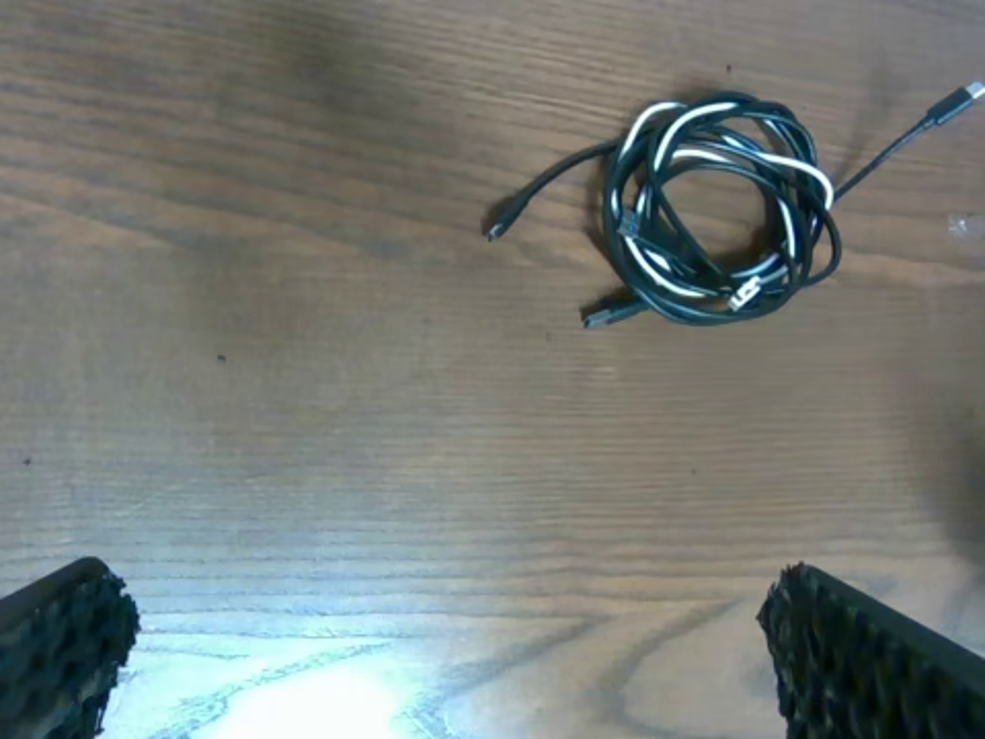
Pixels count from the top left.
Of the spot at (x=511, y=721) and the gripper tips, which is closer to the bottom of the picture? The spot at (x=511, y=721)
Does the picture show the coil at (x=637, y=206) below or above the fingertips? Above
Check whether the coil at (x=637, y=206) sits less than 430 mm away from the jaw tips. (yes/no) Yes
